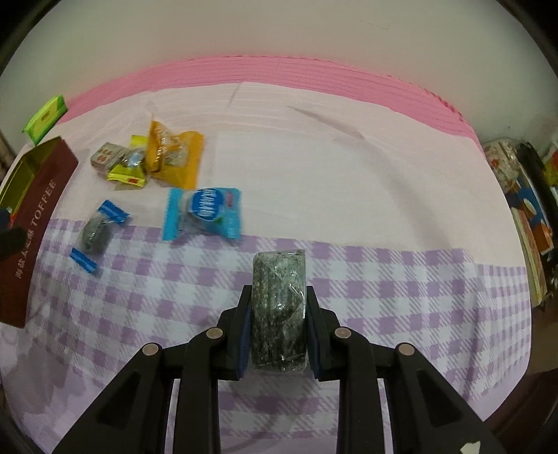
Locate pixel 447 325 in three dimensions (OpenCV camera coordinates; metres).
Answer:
(0.142, 0.075, 0.125)

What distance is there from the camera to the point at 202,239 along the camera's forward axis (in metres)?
0.150

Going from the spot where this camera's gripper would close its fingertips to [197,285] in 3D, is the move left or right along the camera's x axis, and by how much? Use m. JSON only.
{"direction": "left", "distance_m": 0.055}

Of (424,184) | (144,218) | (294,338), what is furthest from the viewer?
(424,184)

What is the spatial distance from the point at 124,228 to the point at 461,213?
344mm

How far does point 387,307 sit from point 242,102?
10.26 inches

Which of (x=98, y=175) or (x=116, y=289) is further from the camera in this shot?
(x=98, y=175)

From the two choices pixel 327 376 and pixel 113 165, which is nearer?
pixel 327 376

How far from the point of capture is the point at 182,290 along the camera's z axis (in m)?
0.132

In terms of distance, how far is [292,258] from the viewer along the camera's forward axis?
0.352 feet

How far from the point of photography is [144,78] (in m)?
0.280

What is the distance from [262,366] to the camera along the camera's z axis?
9.2 centimetres

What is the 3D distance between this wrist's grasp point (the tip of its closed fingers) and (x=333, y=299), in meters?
0.038

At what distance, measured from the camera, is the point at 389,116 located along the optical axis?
0.809 feet

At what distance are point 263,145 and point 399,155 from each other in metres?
0.153

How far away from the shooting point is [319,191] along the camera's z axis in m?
0.173

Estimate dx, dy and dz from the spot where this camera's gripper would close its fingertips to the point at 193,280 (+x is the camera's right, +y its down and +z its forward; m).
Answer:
(-0.059, -0.006, 0.007)

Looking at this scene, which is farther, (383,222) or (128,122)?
(128,122)

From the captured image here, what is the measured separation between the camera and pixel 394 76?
0.317 metres

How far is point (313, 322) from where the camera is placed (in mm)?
88

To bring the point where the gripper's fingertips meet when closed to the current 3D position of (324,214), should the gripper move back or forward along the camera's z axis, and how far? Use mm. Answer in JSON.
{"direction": "forward", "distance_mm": 35}

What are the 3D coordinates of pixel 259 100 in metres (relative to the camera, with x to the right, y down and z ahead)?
(-0.023, -0.166, 0.226)

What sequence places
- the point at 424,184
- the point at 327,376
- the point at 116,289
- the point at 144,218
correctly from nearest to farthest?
the point at 327,376 → the point at 116,289 → the point at 144,218 → the point at 424,184

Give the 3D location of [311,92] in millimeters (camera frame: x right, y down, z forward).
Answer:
(46, -197, 247)

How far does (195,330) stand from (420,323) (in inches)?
6.34

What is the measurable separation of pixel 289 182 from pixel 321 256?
0.221ft

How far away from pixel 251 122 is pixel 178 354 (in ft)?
0.710
